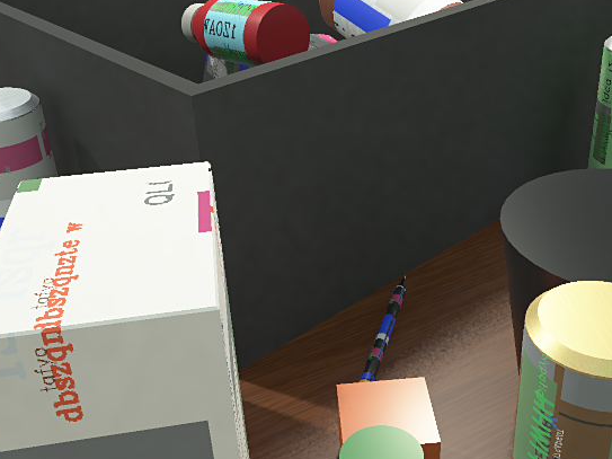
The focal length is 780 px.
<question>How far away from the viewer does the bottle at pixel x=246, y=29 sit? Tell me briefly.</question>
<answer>Maybe 521 mm.</answer>
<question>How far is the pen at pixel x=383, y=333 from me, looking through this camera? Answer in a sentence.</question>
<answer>That's 467 mm.</answer>
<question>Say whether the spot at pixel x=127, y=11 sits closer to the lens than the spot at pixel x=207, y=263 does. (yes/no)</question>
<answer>No</answer>
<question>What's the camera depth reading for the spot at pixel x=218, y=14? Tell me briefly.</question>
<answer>548 mm or so.</answer>
